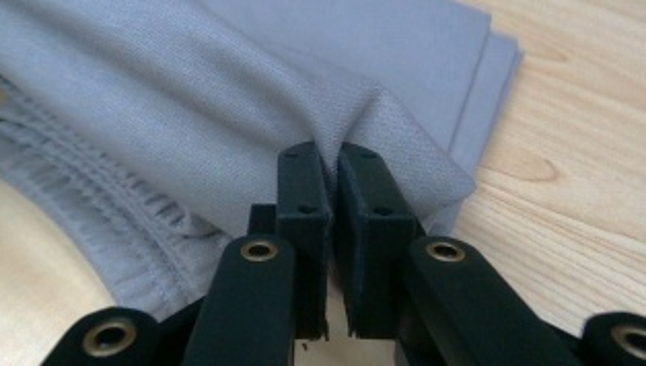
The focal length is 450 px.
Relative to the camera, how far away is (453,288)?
2.57 inches

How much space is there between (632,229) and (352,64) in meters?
0.116

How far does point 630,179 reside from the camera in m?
0.175

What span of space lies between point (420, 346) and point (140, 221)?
0.101m

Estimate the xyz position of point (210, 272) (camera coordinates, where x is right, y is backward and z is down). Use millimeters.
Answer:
(-32, -128, 26)

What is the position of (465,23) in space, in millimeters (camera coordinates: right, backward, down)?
(63, -203, -71)

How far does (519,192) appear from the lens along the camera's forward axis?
170 mm

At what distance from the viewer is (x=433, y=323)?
65 mm

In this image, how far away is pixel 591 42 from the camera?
0.704 ft

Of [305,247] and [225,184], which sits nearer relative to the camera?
[305,247]

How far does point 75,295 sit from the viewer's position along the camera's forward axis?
140 millimetres

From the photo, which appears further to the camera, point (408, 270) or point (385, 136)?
point (385, 136)

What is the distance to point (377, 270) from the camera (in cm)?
7.9

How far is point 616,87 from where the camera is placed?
0.657 ft

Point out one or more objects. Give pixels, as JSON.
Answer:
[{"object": "folded grey cloth garment", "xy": [258, 48]}]

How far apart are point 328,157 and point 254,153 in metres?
0.024

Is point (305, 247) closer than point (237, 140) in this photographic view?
Yes

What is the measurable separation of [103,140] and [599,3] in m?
0.239
